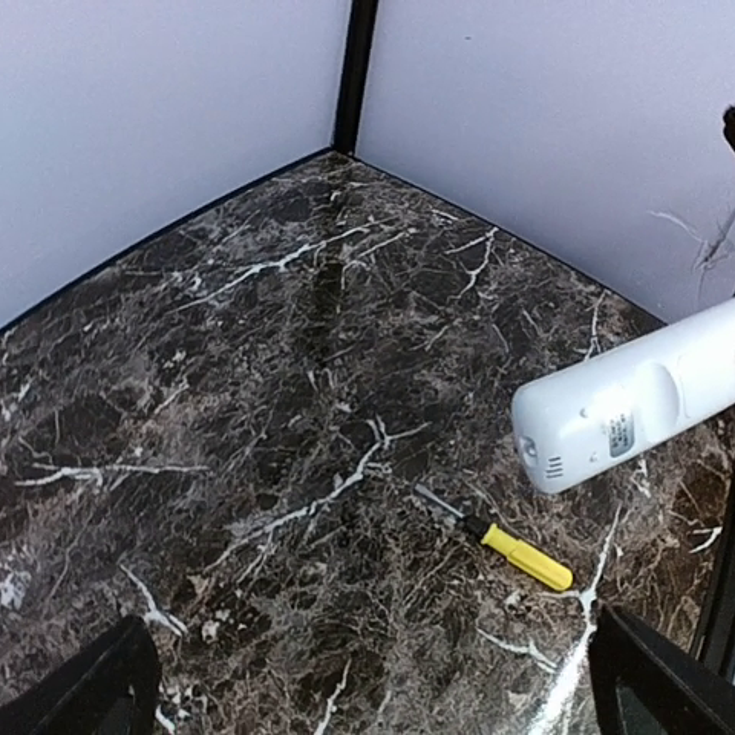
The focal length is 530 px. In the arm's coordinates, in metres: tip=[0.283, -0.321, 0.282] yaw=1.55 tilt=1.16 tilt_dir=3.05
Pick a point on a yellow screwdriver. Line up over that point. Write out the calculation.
Yellow screwdriver: at (521, 555)
Where the gripper would land: (311, 725)
Error right in the image ≈ 0.156 m
Error up in the image ≈ 0.124 m
Image right, in the arm's axes = (cos(yaw), sin(yaw)) = (cos(1.55), sin(1.55)) = (0.021, 1.000)
Image up, in the arm's axes = (-sin(yaw), cos(yaw)) = (-1.000, 0.021)
Move = error right * image right + error up * image up = 0.156 * (0.021, 1.000) + 0.124 * (-1.000, 0.021) = (-0.121, 0.159) m
New position = tip + move = (0.283, -0.321) + (-0.121, 0.159) = (0.162, -0.162) m
Length of the move = sqrt((-0.121)^2 + 0.159^2) = 0.200 m
Lined up to begin with (within 0.02 m)? 0.200 >= 0.02, so no
